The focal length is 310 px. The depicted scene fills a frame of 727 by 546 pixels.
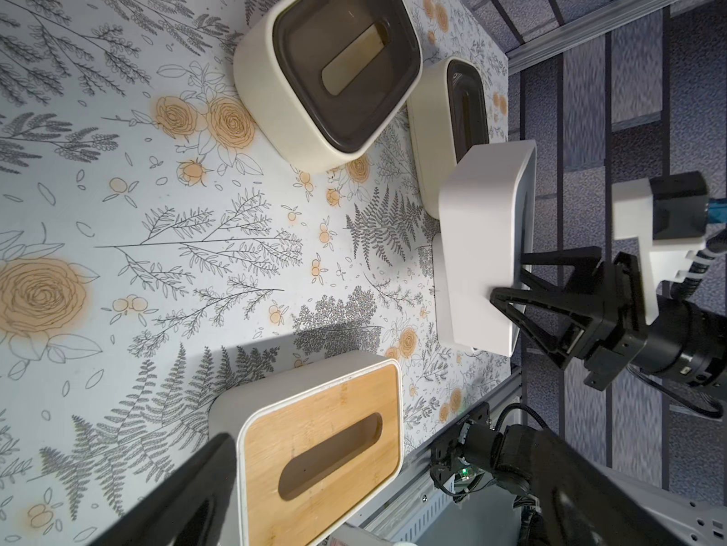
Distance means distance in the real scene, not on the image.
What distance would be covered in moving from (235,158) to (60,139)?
4.14 inches

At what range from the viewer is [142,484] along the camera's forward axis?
226 mm

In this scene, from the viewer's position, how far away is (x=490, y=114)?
62.9 centimetres

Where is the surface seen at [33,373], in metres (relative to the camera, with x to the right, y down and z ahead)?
(-0.192, 0.055, 0.190)

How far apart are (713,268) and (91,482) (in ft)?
2.875

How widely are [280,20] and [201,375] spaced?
10.14 inches

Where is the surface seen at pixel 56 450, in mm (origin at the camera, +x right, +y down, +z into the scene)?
(-186, 101, 197)

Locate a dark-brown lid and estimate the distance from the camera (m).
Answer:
(331, 80), 0.262 m

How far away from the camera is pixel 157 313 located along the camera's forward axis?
0.761 feet

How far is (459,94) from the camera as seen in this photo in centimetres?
40.0

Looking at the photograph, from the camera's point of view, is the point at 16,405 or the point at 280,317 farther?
the point at 280,317

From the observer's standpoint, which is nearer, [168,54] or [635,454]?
[168,54]

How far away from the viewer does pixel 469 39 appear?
56.4 centimetres

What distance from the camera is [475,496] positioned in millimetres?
587

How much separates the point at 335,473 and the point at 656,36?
0.902 metres

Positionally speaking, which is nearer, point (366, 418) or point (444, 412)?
point (366, 418)

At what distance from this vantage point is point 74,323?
202 millimetres

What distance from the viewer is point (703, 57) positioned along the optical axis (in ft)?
1.719
